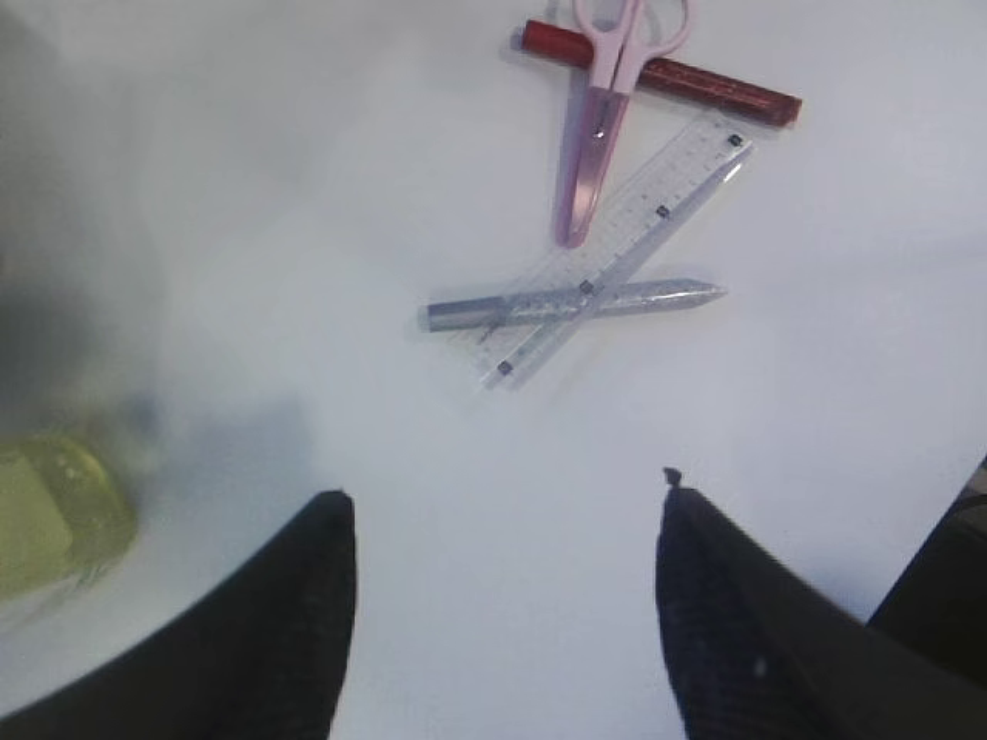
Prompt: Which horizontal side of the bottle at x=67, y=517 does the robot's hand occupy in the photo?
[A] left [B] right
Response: B

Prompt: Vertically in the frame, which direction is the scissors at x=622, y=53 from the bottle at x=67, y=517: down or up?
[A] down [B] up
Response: B

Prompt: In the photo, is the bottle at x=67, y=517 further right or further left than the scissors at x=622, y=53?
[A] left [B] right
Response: A

